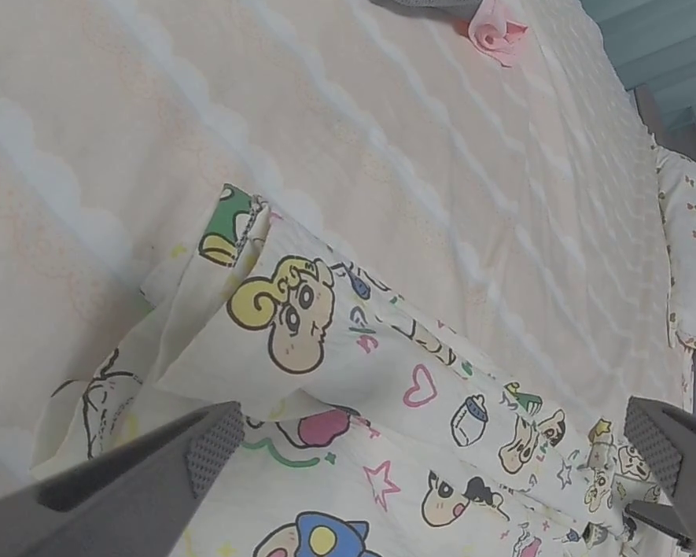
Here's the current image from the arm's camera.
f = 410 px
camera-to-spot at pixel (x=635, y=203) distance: 68.0 cm.
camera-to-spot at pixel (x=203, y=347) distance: 13.6 cm.
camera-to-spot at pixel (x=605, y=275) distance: 47.7 cm.
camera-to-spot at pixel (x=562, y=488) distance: 25.5 cm.
